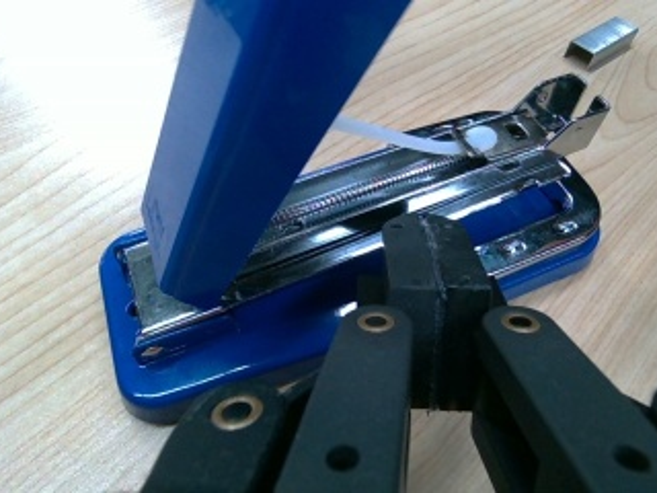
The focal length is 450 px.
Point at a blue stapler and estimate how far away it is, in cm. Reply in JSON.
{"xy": [228, 282], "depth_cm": 9.1}
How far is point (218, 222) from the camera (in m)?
0.076
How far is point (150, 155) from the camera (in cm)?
14.5
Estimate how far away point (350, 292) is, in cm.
10.7
